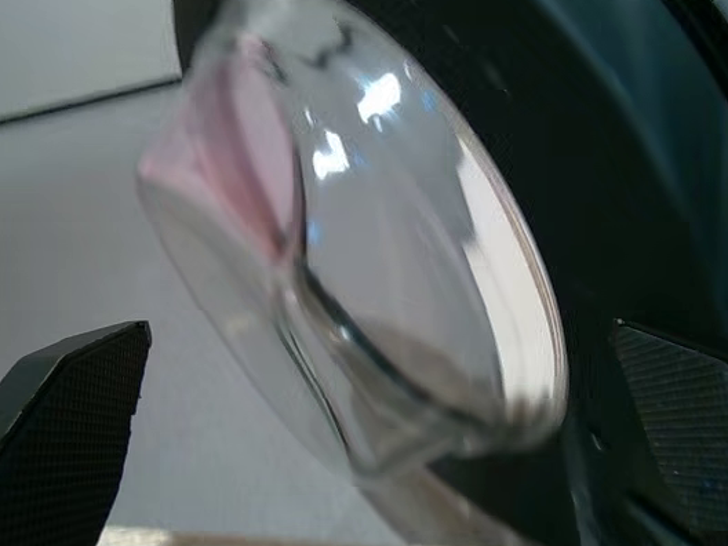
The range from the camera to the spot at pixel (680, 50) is 0.13 meters.
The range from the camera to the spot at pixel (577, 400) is 0.19 meters.
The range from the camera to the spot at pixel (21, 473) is 0.06 meters.
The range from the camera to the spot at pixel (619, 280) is 0.16 meters.
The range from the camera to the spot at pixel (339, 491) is 0.63 meters.
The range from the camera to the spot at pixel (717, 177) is 0.13 meters.
